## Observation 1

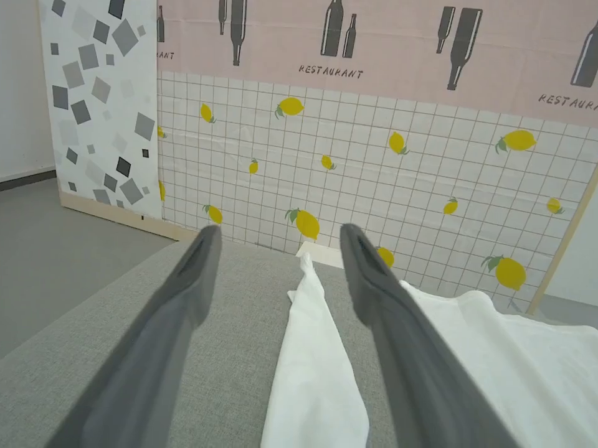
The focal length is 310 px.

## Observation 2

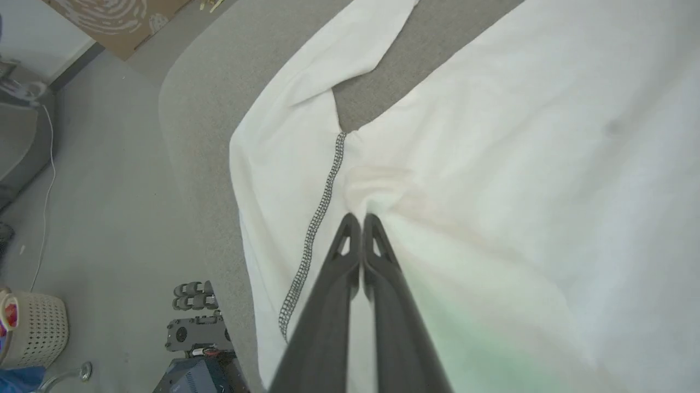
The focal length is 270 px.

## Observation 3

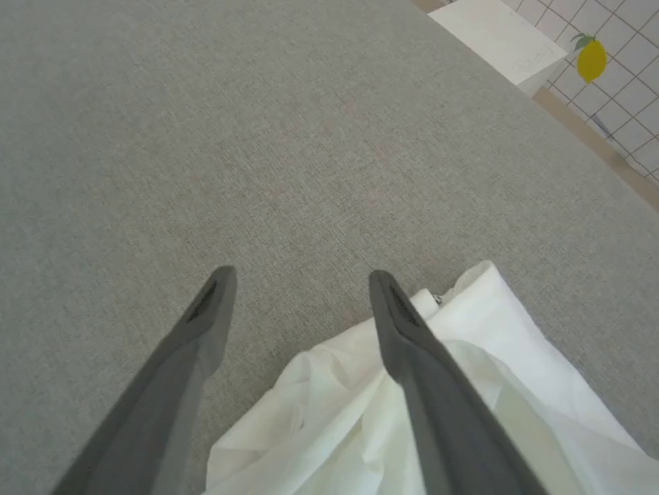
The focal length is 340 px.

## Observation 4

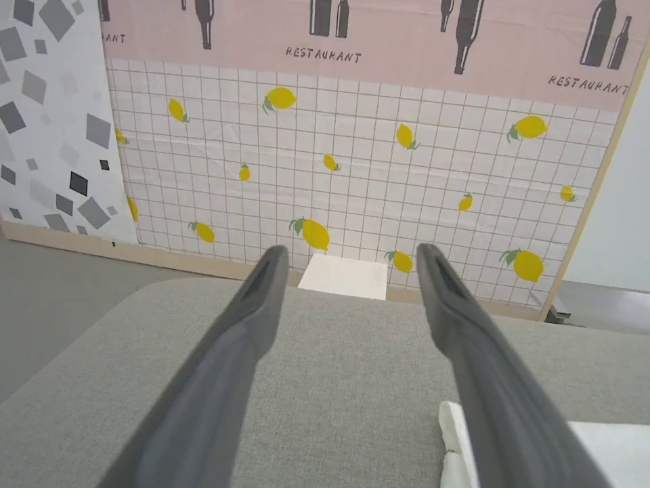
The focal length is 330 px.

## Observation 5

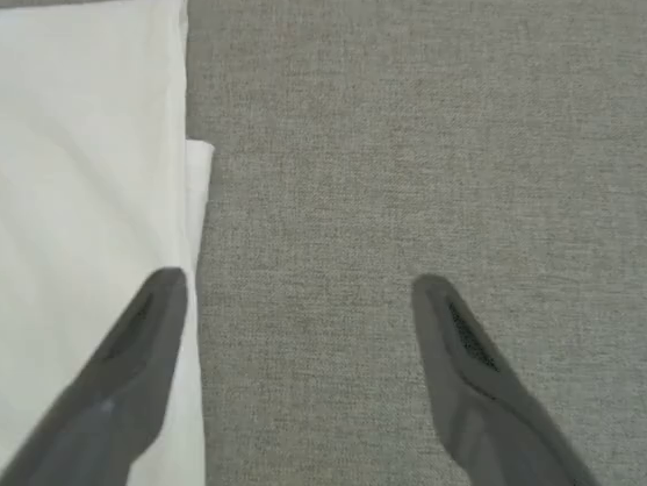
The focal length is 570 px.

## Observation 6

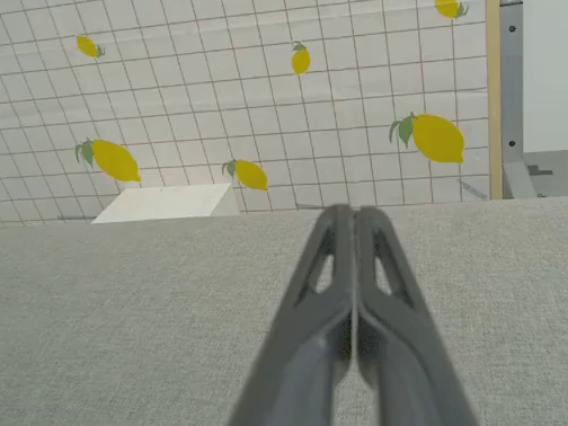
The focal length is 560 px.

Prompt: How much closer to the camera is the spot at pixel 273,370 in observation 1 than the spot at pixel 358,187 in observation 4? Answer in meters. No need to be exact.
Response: 0.60

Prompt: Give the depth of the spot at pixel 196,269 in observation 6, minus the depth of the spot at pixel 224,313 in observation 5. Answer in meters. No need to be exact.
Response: 0.20

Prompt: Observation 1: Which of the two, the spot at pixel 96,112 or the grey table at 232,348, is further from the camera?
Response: spot at pixel 96,112

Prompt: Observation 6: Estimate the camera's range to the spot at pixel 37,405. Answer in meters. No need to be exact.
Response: 0.30

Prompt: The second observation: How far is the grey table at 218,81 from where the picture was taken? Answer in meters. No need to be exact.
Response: 0.25

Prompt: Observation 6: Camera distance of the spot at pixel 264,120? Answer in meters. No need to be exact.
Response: 0.95

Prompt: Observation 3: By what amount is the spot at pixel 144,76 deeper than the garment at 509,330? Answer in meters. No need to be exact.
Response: 0.05

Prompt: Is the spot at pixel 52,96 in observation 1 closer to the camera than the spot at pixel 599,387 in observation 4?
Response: Nope.

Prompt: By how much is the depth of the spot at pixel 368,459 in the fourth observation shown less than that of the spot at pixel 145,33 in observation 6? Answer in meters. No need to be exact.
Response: 0.67

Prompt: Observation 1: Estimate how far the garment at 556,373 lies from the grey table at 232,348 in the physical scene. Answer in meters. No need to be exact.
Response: 0.34

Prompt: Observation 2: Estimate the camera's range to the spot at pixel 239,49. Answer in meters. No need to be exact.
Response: 0.26

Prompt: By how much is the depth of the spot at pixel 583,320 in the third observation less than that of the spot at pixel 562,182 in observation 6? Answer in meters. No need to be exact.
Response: 0.83

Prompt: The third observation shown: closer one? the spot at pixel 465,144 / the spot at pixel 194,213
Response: spot at pixel 194,213

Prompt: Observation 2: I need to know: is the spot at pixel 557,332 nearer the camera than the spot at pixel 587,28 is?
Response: Yep.

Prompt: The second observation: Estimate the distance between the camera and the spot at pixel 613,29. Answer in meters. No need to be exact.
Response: 0.16

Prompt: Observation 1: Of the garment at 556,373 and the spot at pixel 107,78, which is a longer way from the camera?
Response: spot at pixel 107,78

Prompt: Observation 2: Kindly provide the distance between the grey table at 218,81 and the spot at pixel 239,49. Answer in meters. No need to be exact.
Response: 0.04

